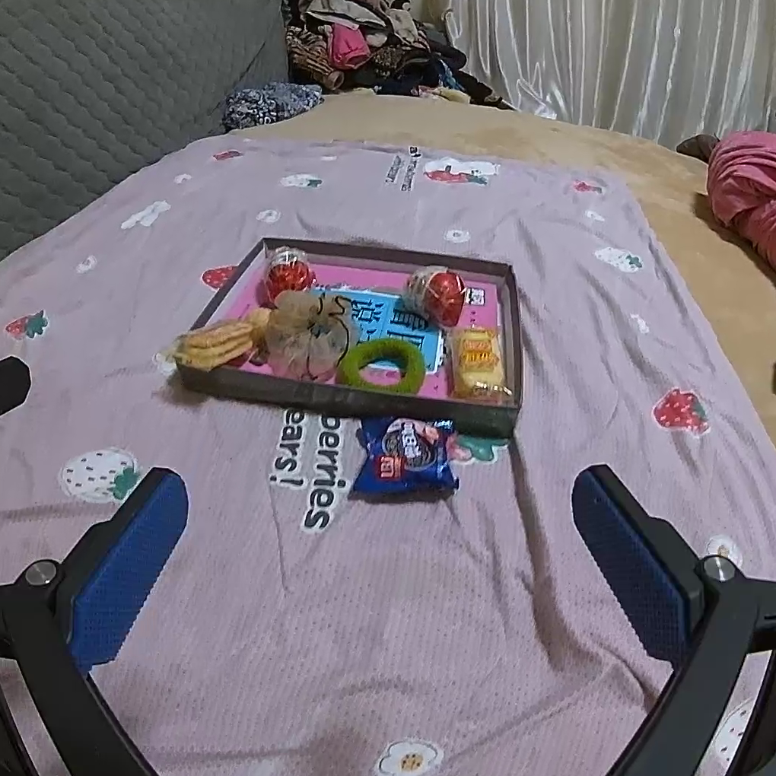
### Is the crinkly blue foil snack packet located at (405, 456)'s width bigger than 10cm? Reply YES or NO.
NO

